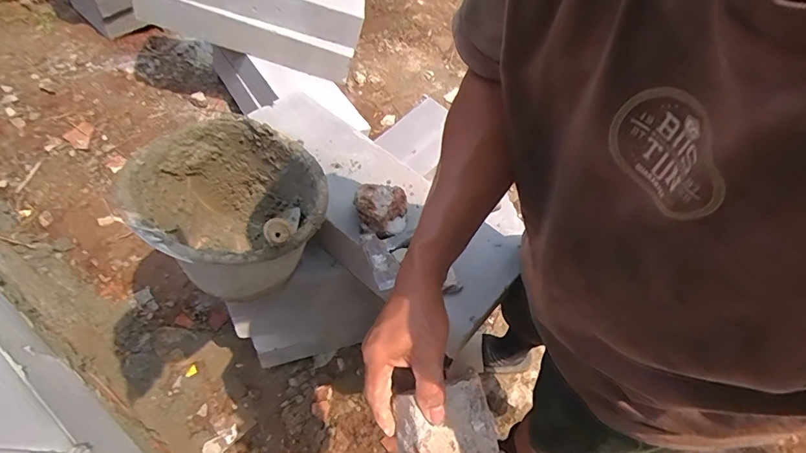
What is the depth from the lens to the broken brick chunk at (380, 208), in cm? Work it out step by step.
Opposite edges: (381, 184), (381, 239)
Physical size parallel to the image plane ≈ 8.9 cm
Size in pixels = 239 − 184 = 55 px
Focal length ≈ 450 px
Distance = focal length × physical size ÷ size in pixels = 450 × 8.9 ÷ 55 = 72.8 cm
